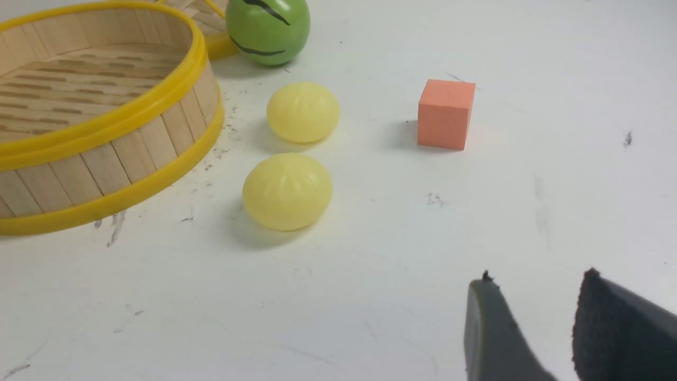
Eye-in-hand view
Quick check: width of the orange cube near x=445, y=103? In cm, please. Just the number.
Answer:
3.5
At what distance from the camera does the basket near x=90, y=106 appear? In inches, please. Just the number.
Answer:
14.2
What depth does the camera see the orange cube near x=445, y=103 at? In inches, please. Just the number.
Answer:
12.9
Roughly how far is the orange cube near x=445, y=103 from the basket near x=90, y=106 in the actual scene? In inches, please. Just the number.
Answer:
10.3
